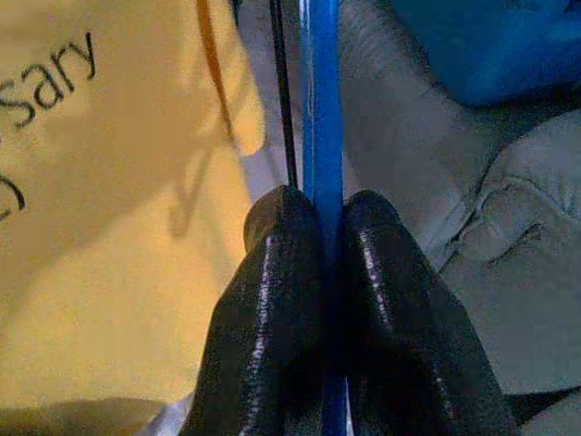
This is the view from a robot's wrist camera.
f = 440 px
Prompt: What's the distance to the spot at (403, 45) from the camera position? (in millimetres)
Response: Approximately 553 mm

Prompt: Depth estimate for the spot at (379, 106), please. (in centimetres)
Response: Approximately 58.2 cm

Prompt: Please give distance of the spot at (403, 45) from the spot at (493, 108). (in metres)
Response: Approximately 0.153 m

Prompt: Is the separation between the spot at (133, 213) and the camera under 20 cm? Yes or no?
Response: No

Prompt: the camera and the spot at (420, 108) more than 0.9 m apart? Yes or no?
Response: No

